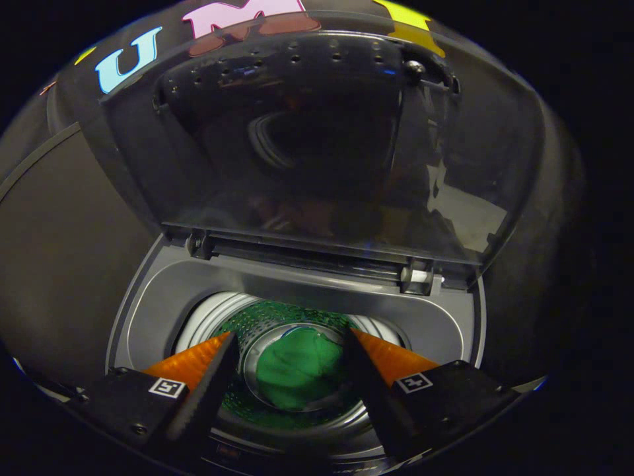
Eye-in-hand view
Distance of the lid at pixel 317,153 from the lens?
Maybe 127 millimetres.
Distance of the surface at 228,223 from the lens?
Maybe 194 millimetres.
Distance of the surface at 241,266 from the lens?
Maybe 209 millimetres.
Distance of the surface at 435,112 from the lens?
Maybe 90 millimetres.
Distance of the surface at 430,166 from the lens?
Maybe 119 millimetres.
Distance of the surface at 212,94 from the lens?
Maybe 93 millimetres.
